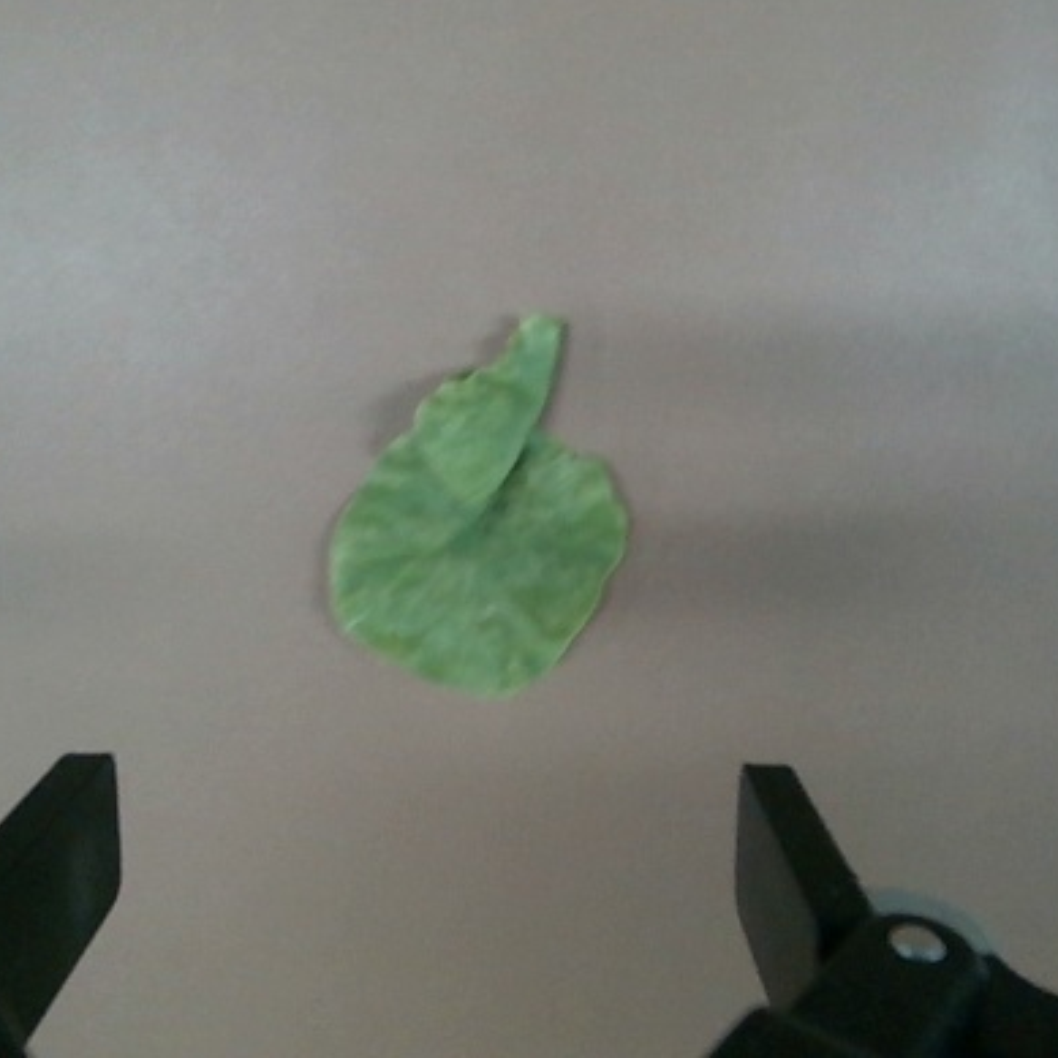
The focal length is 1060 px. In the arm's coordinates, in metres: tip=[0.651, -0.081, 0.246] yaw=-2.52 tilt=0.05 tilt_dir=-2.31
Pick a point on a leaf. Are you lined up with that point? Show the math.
Leaf: at (477, 542)
Where the gripper would land: (440, 532)
Gap right in the picture: about 0.014 m
Gap up in the picture: about -0.005 m
Picture right, in the arm's axes = (cos(yaw), sin(yaw)) = (cos(-2.52), sin(-2.52)) = (-0.813, -0.582)
Picture up, in the arm's axes = (-sin(yaw), cos(yaw)) = (0.582, -0.813)
Move = gap right * picture right + gap up * picture up = 0.014 * (-0.813, -0.582) + (-0.005) * (0.582, -0.813) = (-0.014, -0.004) m
Target = tip + move = (0.651, -0.081) + (-0.014, -0.004) = (0.637, -0.085) m
Distance to move = sqrt((-0.014)^2 + (-0.004)^2) = 0.015 m
Lined up (within 0.02 m)? 0.015 < 0.02, so yes
